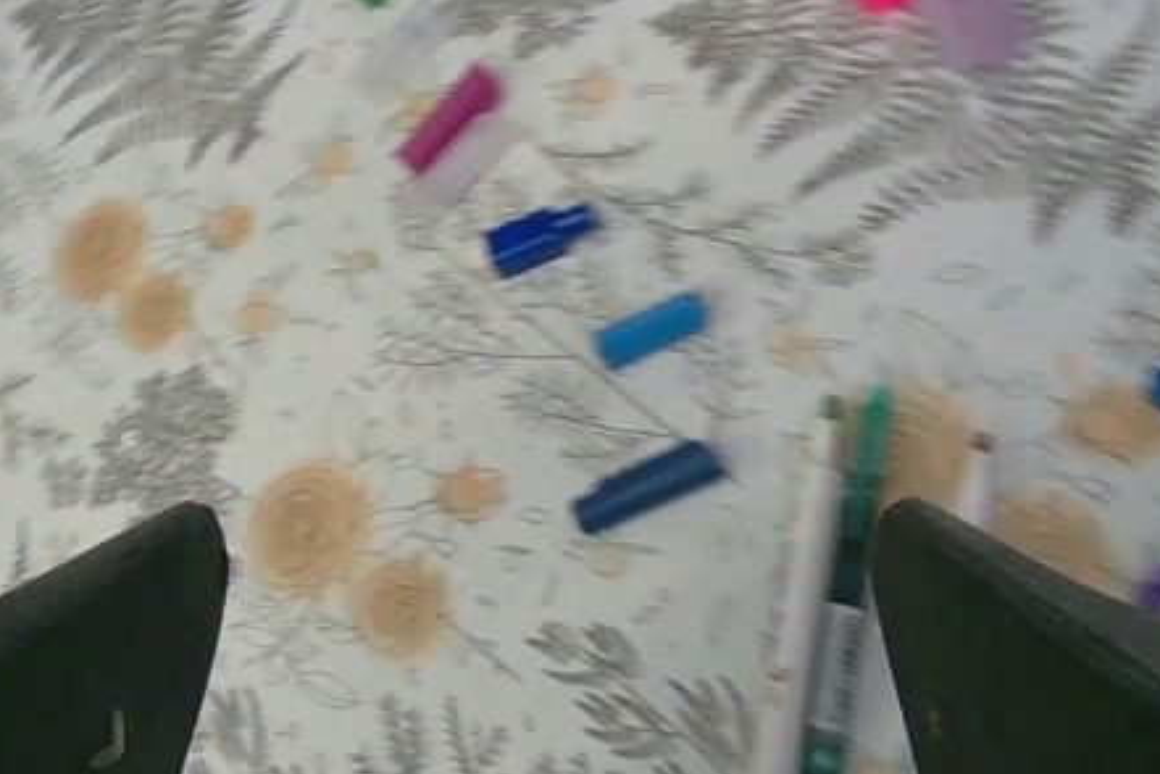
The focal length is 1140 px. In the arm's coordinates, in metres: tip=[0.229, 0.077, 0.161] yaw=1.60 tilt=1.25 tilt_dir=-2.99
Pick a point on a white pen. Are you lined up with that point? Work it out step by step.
White pen: at (777, 754)
Where the gripper would land, going straight down: (763, 658)
Offset right in the picture: about 0.002 m
Offset up in the picture: about -0.023 m
Picture right, in the arm's axes = (cos(yaw), sin(yaw)) = (cos(1.60), sin(1.60)) = (-0.029, 1.000)
Picture up, in the arm's axes = (-sin(yaw), cos(yaw)) = (-1.000, -0.029)
Move = offset right * picture right + offset up * picture up = 0.002 * (-0.029, 1.000) + (-0.023) * (-1.000, -0.029) = (0.023, 0.003) m
Goal = tip + move = (0.229, 0.077) + (0.023, 0.003) = (0.252, 0.080) m
Distance to move = sqrt(0.023^2 + 0.003^2) = 0.023 m
Lined up (within 0.02 m)? 0.023 >= 0.02, so no
